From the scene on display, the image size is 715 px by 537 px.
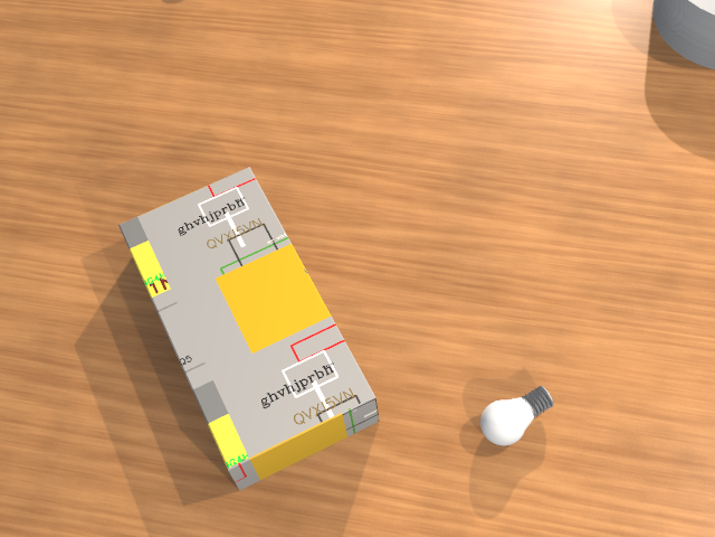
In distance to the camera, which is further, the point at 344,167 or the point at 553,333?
the point at 344,167

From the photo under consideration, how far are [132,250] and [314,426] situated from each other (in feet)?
0.527

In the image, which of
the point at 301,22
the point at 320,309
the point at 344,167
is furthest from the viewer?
the point at 301,22

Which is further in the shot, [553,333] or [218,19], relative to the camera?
[218,19]

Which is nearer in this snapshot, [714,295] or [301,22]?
[714,295]

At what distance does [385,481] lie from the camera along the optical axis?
578mm

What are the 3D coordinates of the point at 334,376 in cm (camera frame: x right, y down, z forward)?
(-1.3, 5.9, 57.1)

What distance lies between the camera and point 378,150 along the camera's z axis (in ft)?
2.262

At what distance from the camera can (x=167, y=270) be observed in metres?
0.613

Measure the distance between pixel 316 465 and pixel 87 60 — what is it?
35.2cm

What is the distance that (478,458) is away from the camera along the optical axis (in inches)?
22.85

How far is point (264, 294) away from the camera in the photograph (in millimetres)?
600

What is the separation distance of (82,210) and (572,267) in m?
0.319

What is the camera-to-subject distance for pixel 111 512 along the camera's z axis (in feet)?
1.905

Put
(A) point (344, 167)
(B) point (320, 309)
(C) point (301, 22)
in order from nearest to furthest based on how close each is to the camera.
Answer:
1. (B) point (320, 309)
2. (A) point (344, 167)
3. (C) point (301, 22)

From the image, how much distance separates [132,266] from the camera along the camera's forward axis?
659mm

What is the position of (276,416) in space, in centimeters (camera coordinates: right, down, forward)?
(-4.4, 8.0, 56.2)

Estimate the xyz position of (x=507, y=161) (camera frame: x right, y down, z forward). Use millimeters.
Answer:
(98, -70, 677)

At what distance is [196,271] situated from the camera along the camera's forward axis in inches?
24.06

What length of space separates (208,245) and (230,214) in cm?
2.5

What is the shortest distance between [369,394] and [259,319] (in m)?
0.079

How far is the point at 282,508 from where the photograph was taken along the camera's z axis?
22.62 inches

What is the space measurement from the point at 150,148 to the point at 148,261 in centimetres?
11.8
